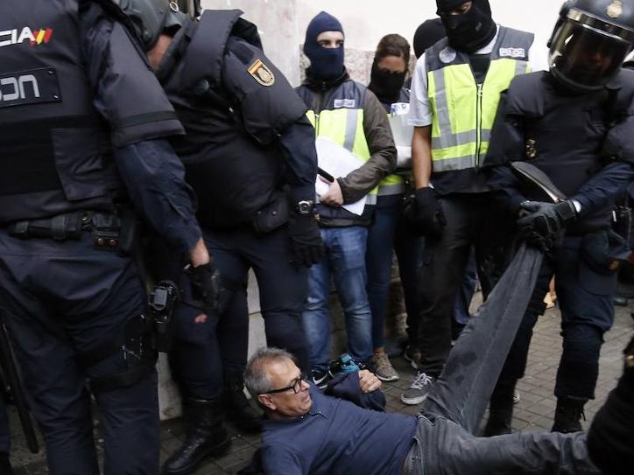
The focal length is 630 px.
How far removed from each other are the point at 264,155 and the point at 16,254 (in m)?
1.26

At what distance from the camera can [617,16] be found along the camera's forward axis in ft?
8.69

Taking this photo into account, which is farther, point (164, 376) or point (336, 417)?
point (164, 376)

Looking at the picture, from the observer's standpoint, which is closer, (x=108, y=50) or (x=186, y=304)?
(x=108, y=50)

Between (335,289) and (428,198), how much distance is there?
94 centimetres

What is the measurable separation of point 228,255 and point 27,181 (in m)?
1.17

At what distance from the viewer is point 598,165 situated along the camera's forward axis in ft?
9.58

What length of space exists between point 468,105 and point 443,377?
160 cm

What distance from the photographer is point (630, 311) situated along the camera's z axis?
5191 millimetres

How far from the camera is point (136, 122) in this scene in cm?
215

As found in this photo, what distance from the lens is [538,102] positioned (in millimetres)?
2935

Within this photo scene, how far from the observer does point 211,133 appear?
3.05 meters

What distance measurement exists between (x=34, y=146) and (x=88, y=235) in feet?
1.08

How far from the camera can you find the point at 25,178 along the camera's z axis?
87.7 inches

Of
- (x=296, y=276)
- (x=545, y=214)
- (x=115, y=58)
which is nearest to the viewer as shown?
(x=115, y=58)

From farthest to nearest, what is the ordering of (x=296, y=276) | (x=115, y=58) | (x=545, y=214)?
1. (x=296, y=276)
2. (x=545, y=214)
3. (x=115, y=58)

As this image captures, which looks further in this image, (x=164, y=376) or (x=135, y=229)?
(x=164, y=376)

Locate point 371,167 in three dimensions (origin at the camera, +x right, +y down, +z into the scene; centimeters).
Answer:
(34, -42, 379)

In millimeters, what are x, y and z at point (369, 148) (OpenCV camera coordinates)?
(333, -545, 3855)

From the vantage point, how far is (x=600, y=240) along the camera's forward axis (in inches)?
111

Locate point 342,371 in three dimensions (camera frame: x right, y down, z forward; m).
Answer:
(0.14, 0.69, 3.19)

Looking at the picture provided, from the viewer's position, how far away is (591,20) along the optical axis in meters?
2.66

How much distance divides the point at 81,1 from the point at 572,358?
99.4 inches
